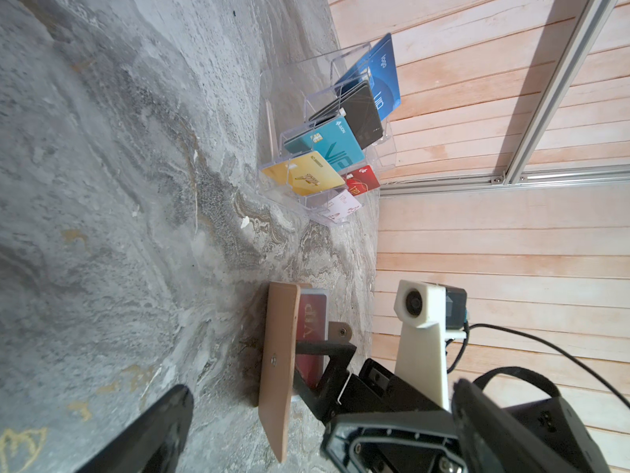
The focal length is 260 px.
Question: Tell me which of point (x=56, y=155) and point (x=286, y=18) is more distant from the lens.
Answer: point (x=286, y=18)

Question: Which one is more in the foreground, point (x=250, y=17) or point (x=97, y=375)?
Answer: point (x=97, y=375)

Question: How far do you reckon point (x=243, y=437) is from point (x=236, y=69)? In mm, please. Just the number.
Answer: 275

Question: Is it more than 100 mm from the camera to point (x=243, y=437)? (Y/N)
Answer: Y

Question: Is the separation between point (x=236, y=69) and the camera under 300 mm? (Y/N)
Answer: Y

